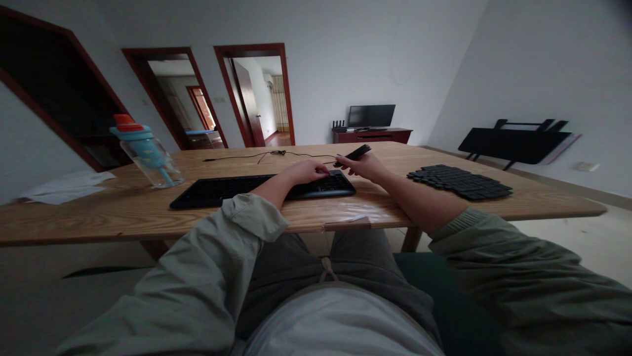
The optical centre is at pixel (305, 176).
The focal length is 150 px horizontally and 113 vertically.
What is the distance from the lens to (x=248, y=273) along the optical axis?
0.197 m

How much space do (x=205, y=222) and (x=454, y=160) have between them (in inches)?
32.68

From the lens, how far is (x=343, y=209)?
12.38 inches

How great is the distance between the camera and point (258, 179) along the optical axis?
43.4 cm

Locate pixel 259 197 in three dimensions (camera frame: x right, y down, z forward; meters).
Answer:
(-0.075, 0.046, 0.247)

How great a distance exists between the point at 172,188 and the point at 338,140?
2.392 metres

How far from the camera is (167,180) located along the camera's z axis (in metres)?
0.459

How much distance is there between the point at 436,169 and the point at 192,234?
2.055ft

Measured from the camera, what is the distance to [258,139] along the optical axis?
9.812 feet

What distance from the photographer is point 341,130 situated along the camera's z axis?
246.0 cm

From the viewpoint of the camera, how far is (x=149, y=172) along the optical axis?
1.337ft

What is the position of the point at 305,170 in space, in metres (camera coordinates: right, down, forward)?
(-0.001, -0.016, 0.343)

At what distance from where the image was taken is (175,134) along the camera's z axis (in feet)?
8.636

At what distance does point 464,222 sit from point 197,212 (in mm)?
472

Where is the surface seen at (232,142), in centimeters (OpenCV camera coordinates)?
(-130.9, -79.1, 269.7)

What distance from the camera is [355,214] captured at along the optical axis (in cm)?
29.8
